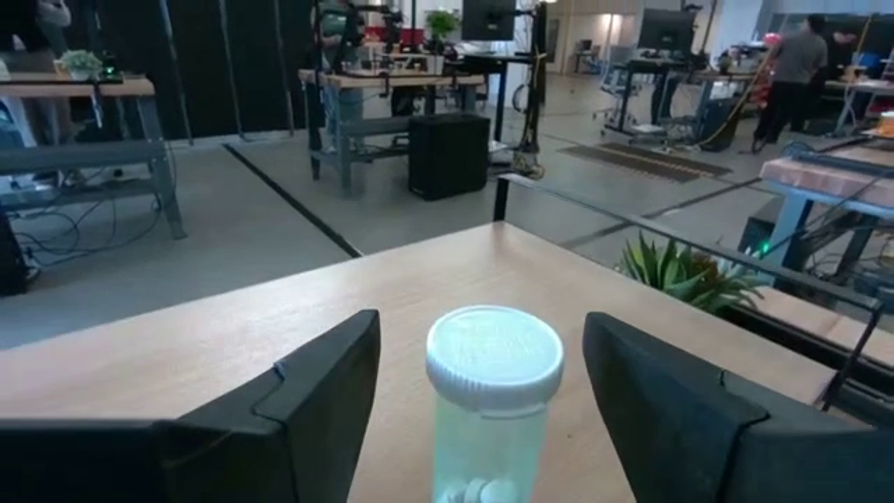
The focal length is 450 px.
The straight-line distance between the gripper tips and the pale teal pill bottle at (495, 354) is 24 millimeters.
